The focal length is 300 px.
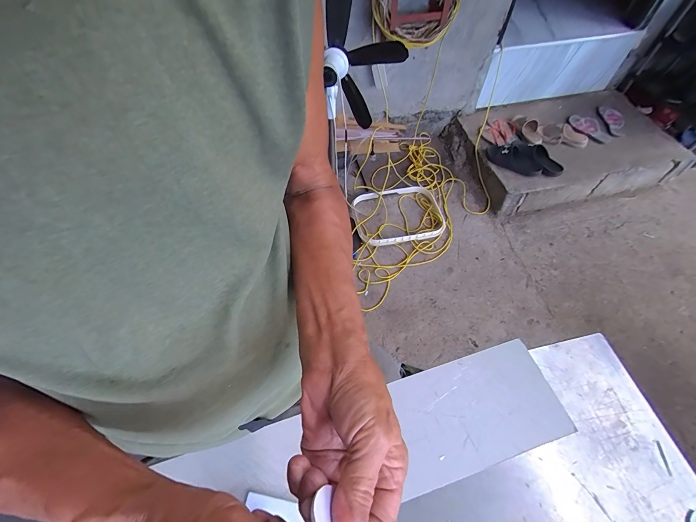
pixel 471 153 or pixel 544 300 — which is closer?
pixel 544 300

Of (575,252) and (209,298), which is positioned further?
(575,252)

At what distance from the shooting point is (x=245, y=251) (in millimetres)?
262

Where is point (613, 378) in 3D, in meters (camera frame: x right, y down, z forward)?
(0.405, 0.180, 0.464)

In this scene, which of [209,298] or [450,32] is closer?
[209,298]

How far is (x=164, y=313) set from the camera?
24.0 centimetres

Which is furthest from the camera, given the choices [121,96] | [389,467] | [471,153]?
[471,153]

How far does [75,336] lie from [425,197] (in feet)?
5.283

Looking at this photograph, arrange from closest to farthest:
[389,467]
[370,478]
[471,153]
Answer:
[370,478] → [389,467] → [471,153]

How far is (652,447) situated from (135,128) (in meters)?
0.678

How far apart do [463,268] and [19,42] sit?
1492 millimetres

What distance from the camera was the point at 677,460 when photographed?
41.2cm

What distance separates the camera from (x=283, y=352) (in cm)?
31.3

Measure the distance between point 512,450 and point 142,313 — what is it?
1.565ft

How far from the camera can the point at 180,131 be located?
17.2 cm

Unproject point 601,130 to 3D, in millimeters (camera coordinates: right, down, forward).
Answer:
(1407, -726, 1686)

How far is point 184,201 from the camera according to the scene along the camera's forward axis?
0.194 metres

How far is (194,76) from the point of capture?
16.8 cm

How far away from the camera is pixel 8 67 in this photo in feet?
0.383

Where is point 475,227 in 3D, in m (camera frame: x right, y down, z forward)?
(0.652, -0.170, 1.560)

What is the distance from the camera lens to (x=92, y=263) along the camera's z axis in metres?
0.182

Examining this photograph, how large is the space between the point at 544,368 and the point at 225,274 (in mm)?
491

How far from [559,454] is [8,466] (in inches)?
22.94
